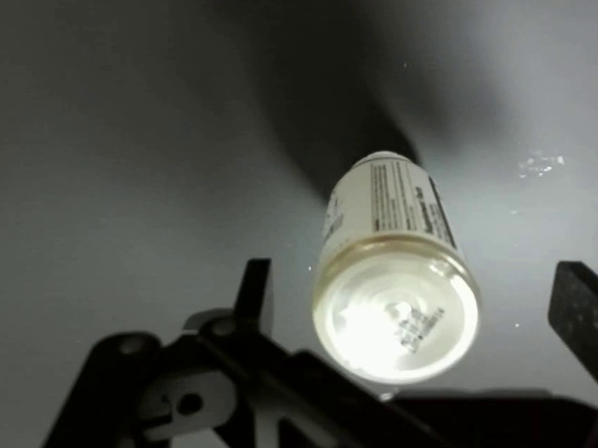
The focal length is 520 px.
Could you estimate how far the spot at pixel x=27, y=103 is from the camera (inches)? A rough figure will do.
10 inches

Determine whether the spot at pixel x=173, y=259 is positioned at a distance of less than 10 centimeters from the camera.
no

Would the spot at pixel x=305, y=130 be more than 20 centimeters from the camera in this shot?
yes

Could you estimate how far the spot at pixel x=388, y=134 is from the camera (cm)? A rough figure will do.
24 centimeters

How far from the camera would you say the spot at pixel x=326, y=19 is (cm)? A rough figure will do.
22 centimeters

